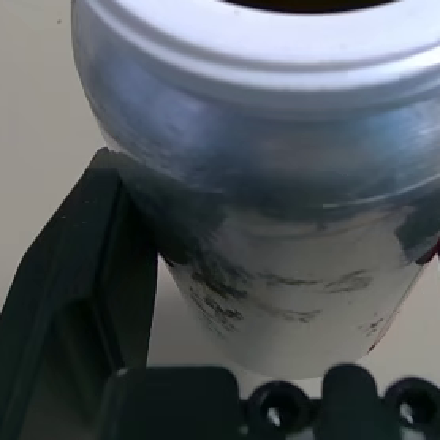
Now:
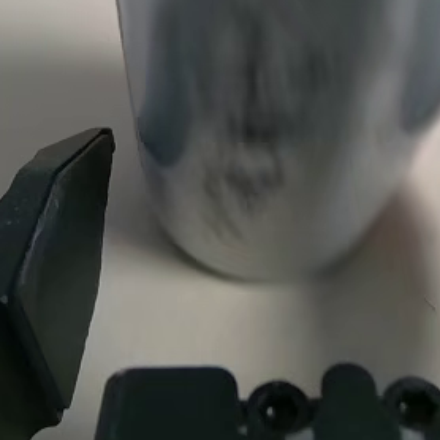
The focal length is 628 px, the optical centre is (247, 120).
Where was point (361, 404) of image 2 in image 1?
on the gripper
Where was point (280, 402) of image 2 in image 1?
on the gripper
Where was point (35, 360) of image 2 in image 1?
on the gripper
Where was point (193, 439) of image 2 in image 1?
on the gripper
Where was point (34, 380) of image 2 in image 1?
on the gripper
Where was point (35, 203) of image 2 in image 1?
on the gripper
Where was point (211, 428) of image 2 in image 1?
on the gripper
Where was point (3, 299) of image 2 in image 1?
on the gripper
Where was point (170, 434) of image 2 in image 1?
on the gripper
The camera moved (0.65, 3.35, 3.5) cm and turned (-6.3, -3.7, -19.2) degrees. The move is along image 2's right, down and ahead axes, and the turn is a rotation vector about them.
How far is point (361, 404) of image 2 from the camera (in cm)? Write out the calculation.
Same point in image 1: it moves with the camera, so can't triangulate
Depth ≈ 5.9 cm
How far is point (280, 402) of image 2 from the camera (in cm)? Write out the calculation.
Same point in image 1: it moves with the camera, so can't triangulate
Depth ≈ 6.2 cm
